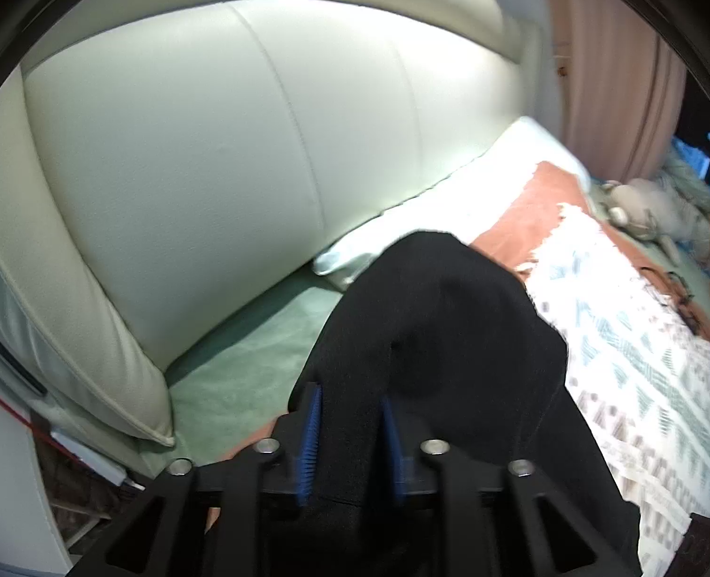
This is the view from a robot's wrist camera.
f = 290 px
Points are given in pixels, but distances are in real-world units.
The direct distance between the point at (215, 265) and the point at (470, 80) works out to 650 mm.
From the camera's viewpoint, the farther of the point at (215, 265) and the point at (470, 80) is the point at (470, 80).
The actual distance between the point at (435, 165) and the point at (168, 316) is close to 505 mm.
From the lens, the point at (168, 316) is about 241 mm away.
